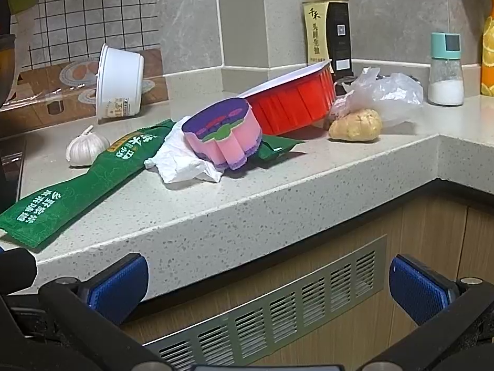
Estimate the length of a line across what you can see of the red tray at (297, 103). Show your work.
Real size ≈ 6.1 cm
Edge pixels: (282, 75), (302, 127)
Size in pixels = sqrt((302 - 282)^2 + (127 - 75)^2) = 56 px
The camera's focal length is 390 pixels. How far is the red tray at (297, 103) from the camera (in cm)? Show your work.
Depth = focal length * real size / size in pixels = 390 * 6.1 / 56 = 42.5 cm
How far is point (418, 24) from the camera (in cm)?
64.9
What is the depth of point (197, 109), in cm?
69.7
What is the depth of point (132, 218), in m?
0.280
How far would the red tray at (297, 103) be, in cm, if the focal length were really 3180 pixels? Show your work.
Depth = focal length * real size / size in pixels = 3180 * 6.1 / 56 = 346.4 cm
